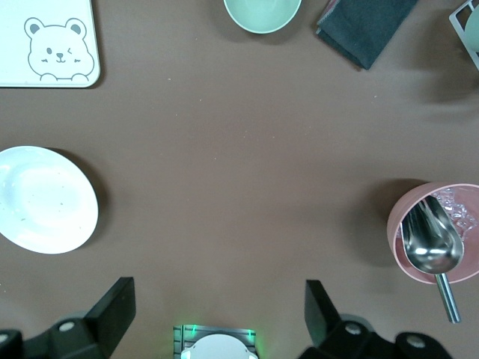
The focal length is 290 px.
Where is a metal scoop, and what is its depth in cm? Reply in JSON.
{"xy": [431, 239], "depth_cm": 53.4}
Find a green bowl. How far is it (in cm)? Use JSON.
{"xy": [260, 16], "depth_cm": 47.6}
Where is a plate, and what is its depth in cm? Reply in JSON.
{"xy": [49, 205], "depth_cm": 57.9}
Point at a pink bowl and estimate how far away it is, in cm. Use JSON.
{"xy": [466, 194], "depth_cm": 53.2}
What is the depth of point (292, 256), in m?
0.62
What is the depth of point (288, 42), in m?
0.49
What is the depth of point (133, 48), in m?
0.50
